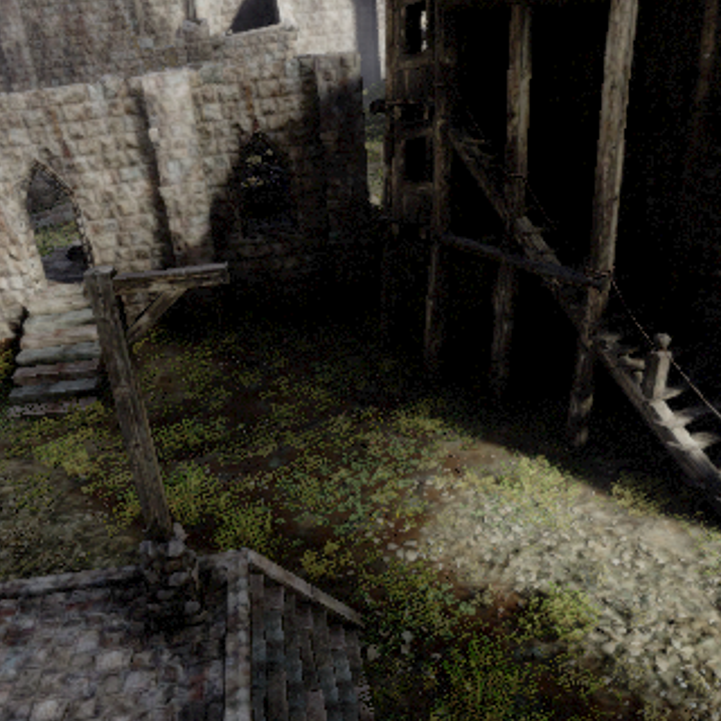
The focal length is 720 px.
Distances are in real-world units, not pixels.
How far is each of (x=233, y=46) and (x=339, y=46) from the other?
8.33 meters

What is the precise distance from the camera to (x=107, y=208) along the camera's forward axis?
72.8ft

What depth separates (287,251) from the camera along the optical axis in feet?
77.4

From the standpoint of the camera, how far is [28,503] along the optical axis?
1498cm

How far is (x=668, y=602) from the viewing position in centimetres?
1141

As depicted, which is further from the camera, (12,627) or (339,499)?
(339,499)

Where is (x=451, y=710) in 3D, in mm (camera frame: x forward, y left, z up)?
(9682, -1217, -4826)

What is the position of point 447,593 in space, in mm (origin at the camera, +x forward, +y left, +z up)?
(11743, -1380, -3866)

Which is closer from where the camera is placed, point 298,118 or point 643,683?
point 643,683

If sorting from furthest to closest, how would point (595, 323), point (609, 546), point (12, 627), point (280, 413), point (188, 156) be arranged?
1. point (188, 156)
2. point (280, 413)
3. point (595, 323)
4. point (609, 546)
5. point (12, 627)

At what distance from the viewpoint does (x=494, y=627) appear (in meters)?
11.0

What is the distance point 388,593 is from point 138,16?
45.0 m

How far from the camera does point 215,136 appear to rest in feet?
71.9

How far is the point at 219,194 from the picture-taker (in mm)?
22585

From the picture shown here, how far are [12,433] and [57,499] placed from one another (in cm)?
403

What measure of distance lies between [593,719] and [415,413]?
9048 mm

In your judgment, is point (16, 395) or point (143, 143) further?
point (143, 143)

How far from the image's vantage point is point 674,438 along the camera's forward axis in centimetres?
1343

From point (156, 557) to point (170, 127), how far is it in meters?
15.8

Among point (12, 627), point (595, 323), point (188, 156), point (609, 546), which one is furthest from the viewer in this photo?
point (188, 156)

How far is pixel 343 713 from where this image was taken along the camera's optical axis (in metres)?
9.42

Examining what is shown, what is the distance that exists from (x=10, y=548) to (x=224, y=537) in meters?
4.37

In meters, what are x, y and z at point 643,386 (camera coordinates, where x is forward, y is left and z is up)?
(13.79, -5.17, -0.54)
